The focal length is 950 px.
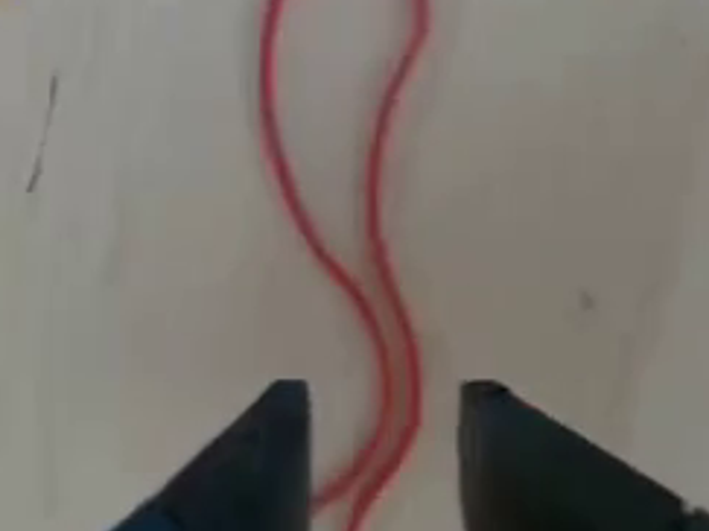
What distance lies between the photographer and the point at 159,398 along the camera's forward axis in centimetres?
16.9

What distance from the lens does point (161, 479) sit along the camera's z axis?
0.17 m

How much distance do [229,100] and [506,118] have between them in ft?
0.16

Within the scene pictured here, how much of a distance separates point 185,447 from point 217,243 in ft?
0.12

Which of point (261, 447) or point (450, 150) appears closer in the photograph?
point (261, 447)

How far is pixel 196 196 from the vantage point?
166mm

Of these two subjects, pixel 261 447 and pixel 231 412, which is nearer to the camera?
pixel 261 447

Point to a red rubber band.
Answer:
(345,164)

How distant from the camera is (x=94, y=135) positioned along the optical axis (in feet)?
0.54

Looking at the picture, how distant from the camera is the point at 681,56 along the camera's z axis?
0.542 feet

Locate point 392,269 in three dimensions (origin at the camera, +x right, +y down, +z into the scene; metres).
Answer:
(0.006, 0.001, 0.168)

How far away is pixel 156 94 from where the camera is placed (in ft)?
0.54

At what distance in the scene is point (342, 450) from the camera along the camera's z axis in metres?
0.17

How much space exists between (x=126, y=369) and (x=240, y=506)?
0.331 ft

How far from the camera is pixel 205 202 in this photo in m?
0.17

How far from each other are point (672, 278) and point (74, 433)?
11.0cm

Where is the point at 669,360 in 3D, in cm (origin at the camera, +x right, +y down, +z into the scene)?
(5.4, 1.6, 16.9)
